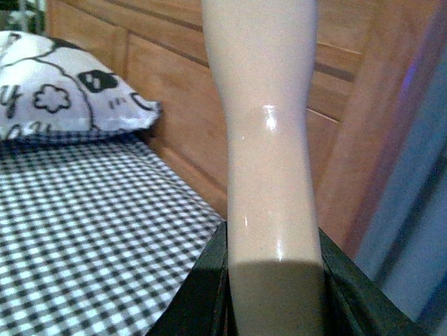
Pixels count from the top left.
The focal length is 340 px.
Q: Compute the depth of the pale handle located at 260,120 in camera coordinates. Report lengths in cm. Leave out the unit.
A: 9.4
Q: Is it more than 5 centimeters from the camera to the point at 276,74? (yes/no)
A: Yes
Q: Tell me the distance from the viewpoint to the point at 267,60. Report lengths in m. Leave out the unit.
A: 0.099
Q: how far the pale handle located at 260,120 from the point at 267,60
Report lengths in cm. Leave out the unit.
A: 1.9
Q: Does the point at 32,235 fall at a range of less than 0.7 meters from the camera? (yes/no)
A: Yes
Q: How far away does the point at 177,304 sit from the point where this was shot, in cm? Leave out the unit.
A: 6.9
